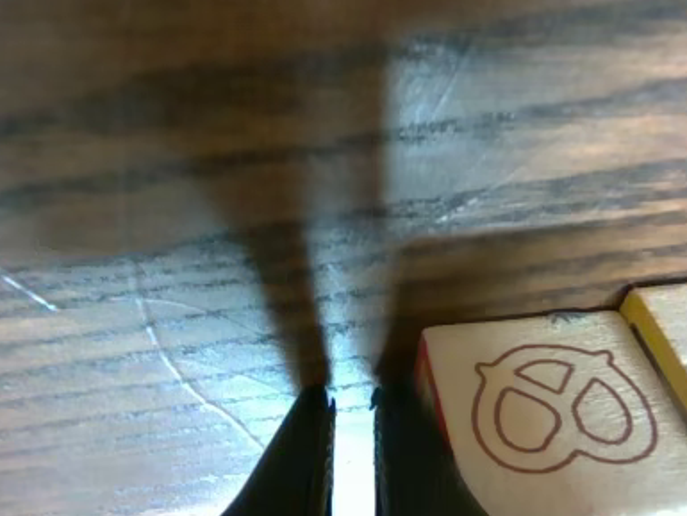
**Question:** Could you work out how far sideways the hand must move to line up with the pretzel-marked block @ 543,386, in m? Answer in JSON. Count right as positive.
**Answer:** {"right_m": 0.027}

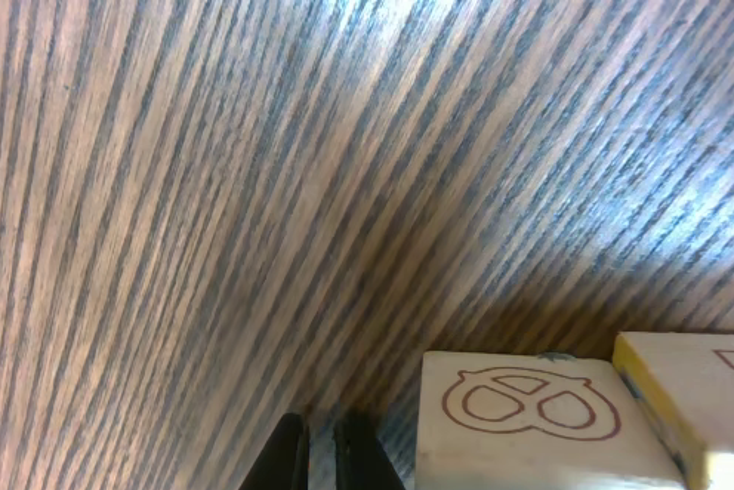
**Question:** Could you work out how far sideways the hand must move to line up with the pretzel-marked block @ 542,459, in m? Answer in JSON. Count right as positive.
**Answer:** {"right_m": 0.029}

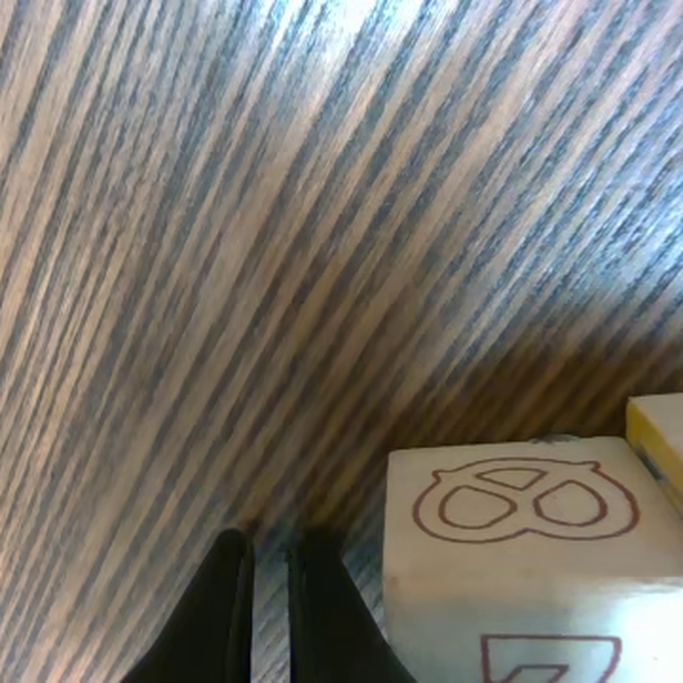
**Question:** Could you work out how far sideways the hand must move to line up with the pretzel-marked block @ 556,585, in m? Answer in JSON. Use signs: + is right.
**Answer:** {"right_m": 0.028}

